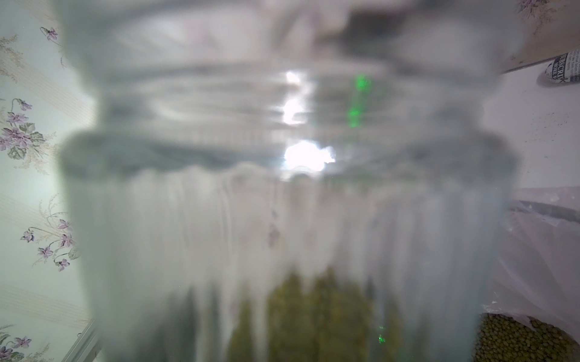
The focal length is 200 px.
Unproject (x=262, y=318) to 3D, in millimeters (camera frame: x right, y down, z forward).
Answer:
(-21, 115, 179)

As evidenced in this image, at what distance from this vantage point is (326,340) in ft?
0.537

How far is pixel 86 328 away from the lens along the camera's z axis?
44.3cm

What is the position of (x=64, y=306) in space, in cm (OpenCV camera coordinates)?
(-47.0, 25.5, 43.0)

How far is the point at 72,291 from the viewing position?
43.8 cm

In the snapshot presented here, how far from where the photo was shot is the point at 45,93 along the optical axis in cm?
42.7

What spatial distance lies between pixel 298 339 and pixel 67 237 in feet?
2.014

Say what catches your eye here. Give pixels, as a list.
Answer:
- printed can [565, 69]

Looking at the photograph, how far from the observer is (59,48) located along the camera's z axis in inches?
17.10

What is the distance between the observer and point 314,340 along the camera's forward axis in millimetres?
62

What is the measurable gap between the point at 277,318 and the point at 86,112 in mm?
618

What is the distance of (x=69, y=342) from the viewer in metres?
0.431

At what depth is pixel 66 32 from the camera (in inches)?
14.72
